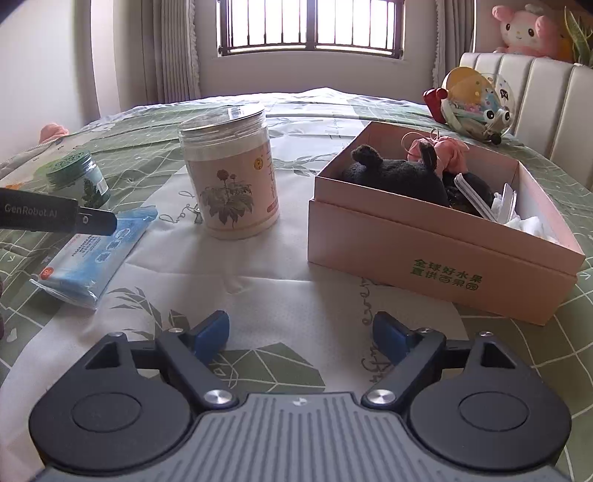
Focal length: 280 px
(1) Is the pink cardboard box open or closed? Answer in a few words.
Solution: Open at the top
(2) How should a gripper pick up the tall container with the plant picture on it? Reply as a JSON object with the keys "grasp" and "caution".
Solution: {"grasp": "close the jaws around its sides, keeping it upright", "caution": "grip gently so the sides are not crushed"}
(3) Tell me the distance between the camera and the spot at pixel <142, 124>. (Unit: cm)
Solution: 70
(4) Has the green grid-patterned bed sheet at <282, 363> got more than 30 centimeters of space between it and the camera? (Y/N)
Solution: N.
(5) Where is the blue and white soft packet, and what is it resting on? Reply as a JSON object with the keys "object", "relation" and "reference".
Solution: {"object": "blue and white soft packet", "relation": "on", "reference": "bed"}
